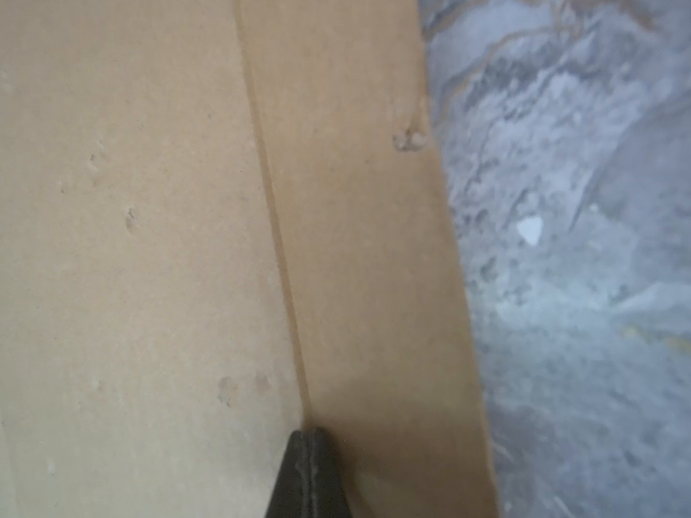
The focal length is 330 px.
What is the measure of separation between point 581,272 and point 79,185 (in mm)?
150

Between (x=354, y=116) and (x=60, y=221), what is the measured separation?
0.369 feet

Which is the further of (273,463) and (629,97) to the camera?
(273,463)

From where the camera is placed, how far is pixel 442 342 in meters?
0.085

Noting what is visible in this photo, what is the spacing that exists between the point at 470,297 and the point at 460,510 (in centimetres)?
5.1

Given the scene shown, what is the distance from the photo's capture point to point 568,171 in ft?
0.256

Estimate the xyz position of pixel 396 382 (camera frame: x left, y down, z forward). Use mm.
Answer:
(-13, 30, 88)

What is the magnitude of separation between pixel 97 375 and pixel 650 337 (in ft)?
0.526

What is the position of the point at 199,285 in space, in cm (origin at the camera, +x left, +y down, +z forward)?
(4.6, 0.8, 9.8)

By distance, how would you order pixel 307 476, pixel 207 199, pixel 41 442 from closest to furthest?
pixel 307 476 < pixel 207 199 < pixel 41 442

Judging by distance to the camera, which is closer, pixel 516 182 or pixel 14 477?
pixel 516 182

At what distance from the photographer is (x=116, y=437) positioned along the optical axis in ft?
0.364

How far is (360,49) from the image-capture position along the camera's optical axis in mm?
82

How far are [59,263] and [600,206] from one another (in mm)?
165

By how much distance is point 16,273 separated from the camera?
11.8 centimetres

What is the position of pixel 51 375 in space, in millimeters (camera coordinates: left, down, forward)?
(117, 44, 117)

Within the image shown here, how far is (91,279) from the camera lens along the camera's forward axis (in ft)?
0.354

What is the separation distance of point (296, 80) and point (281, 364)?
0.241 feet

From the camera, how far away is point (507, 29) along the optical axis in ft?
0.258

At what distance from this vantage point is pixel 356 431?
0.302 feet

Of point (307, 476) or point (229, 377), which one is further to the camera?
point (229, 377)

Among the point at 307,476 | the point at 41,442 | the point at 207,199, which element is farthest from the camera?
the point at 41,442

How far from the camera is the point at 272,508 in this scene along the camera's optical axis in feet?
0.211
